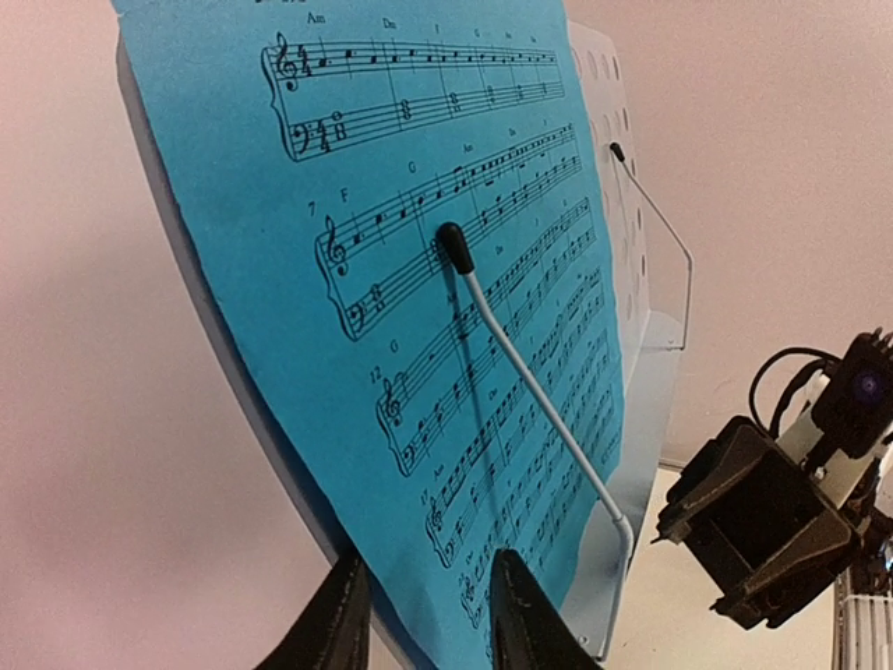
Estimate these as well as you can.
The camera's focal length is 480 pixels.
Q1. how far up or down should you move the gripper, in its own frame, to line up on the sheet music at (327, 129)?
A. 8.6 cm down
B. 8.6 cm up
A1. B

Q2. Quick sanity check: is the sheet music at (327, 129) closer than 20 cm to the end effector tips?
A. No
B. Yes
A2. B

